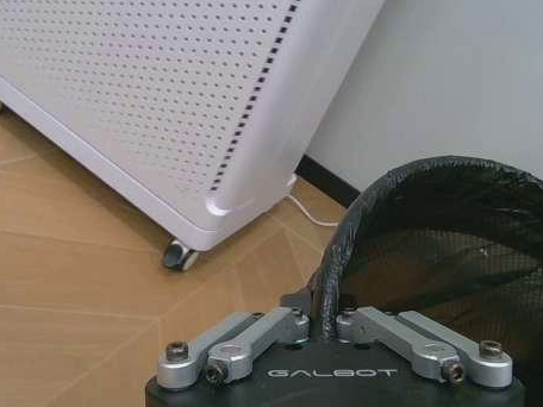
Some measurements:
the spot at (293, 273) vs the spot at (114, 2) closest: the spot at (114, 2)
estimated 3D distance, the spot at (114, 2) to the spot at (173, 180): 26.6 centimetres
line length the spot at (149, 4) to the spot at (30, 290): 41.9 centimetres
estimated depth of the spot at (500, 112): 95.4 centimetres
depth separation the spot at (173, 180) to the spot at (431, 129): 31.2 centimetres
